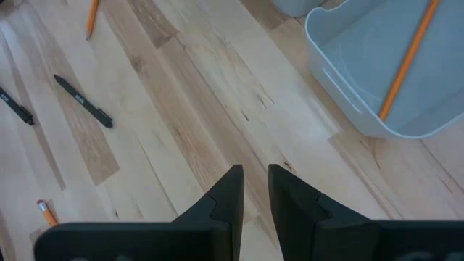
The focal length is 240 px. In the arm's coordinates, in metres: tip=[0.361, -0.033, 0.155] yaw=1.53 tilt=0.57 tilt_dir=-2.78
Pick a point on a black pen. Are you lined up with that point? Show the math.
Black pen: at (96, 112)
Spot straight below the gripper: (277, 171)
Error right in the picture ≈ -0.254 m
Error up in the picture ≈ 0.083 m
Picture right, in the arm's axes = (cos(yaw), sin(yaw)) = (cos(1.53), sin(1.53)) = (0.041, 0.999)
Picture up, in the arm's axes = (-sin(yaw), cos(yaw)) = (-0.999, 0.041)
Move = error right × picture right + error up × picture up = -0.254 × (0.041, 0.999) + 0.083 × (-0.999, 0.041) = (-0.093, -0.250) m
New position = tip + move = (0.361, -0.033) + (-0.093, -0.250) = (0.268, -0.283) m
Distance to move = √((-0.093)² + (-0.250)²) = 0.267 m
Lined up (within 0.02 m)? 0.267 ≥ 0.02, so no
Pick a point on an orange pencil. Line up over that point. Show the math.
Orange pencil: at (408, 60)
Spot straight below the gripper: (277, 171)
Error right in the picture ≈ 0.143 m
Error up in the picture ≈ 0.118 m
Picture right, in the arm's axes = (cos(yaw), sin(yaw)) = (cos(1.53), sin(1.53)) = (0.041, 0.999)
Picture up, in the arm's axes = (-sin(yaw), cos(yaw)) = (-0.999, 0.041)
Move = error right × picture right + error up × picture up = 0.143 × (0.041, 0.999) + 0.118 × (-0.999, 0.041) = (-0.112, 0.148) m
New position = tip + move = (0.361, -0.033) + (-0.112, 0.148) = (0.249, 0.115) m
Distance to move = √((-0.112)² + 0.148²) = 0.186 m
Lined up to begin with (within 0.02 m)? 0.186 ≥ 0.02, so no
